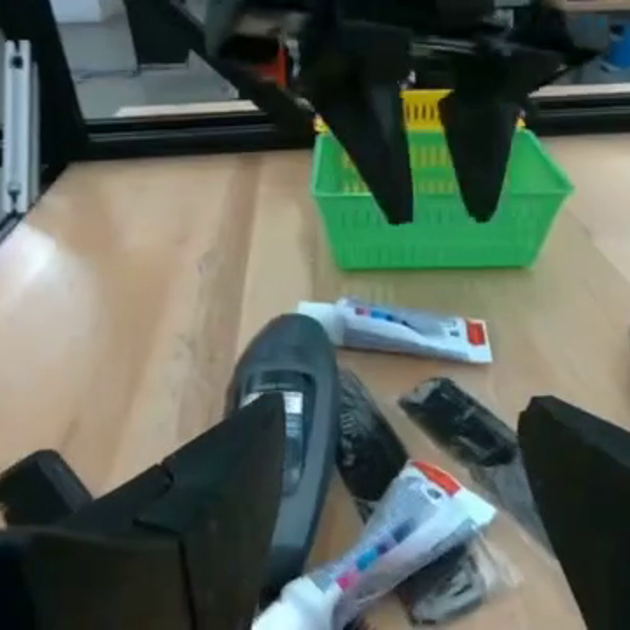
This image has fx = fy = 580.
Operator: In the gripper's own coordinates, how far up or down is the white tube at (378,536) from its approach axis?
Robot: down: 7.5 cm
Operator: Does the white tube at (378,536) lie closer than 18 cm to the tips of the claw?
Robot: yes
